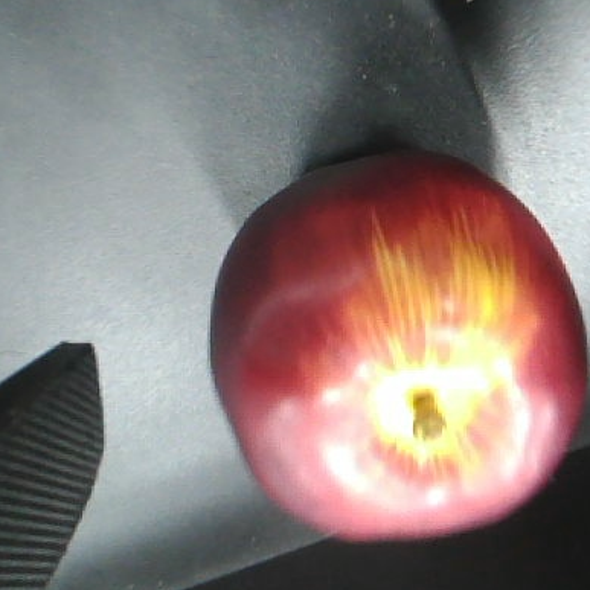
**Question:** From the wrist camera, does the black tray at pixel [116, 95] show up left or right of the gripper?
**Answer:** left

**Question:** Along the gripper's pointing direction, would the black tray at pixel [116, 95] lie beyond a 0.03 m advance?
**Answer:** yes

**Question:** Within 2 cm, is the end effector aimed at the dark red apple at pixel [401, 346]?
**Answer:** yes

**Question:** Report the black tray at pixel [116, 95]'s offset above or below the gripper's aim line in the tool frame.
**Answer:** up by 0.032 m

